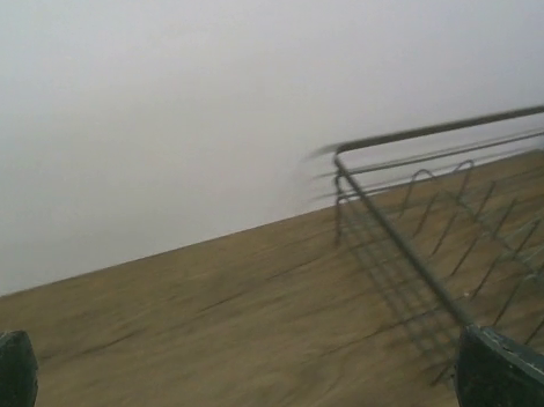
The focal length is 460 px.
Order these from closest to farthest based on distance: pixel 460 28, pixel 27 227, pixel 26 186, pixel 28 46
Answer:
pixel 28 46
pixel 26 186
pixel 27 227
pixel 460 28

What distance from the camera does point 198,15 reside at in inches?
13.08

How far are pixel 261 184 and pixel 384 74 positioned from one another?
0.17 m

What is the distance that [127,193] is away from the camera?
41.8cm

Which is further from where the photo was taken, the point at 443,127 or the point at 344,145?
the point at 443,127

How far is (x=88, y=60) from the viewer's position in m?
0.32

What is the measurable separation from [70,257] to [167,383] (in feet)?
0.52

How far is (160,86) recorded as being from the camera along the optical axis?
35.8 cm

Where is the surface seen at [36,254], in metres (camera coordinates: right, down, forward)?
(-0.225, 0.049, 0.418)

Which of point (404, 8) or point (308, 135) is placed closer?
point (404, 8)

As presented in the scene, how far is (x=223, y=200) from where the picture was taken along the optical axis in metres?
0.48

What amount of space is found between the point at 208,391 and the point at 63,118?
255 mm

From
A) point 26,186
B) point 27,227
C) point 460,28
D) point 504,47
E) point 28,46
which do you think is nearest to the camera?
point 28,46

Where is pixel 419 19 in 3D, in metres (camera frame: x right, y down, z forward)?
(0.138, -0.174, 0.429)

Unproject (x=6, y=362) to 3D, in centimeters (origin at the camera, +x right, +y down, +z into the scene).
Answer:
(-5.0, 3.0, 8.2)

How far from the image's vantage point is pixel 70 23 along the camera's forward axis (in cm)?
29.6

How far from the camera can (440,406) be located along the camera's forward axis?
0.40 metres

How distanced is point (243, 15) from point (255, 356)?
0.962ft

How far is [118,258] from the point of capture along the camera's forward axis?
1.538 feet

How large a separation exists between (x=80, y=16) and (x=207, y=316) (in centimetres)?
28.5

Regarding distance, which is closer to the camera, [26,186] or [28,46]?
[28,46]

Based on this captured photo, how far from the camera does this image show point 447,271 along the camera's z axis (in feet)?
1.68

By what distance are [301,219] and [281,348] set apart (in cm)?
17.3
